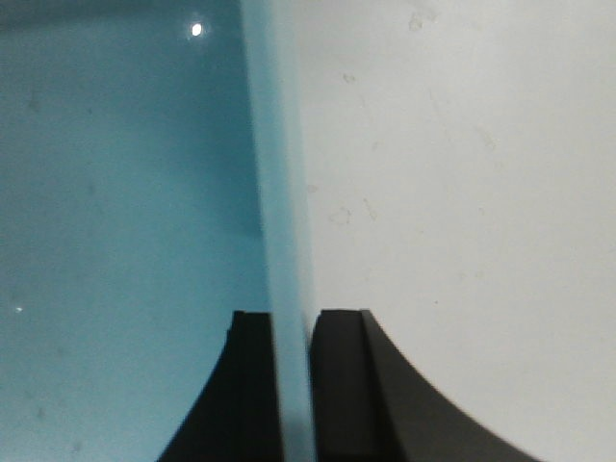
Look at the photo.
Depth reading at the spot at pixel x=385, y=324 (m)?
~0.207 metres
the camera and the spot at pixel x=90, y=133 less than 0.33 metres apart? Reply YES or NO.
YES
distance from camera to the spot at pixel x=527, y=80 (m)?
~0.210 metres
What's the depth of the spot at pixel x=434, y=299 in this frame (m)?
~0.208 metres
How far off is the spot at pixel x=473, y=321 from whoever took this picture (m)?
~0.208 metres
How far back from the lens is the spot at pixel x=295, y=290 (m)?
~0.195 metres
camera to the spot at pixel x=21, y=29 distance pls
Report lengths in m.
~0.200 metres
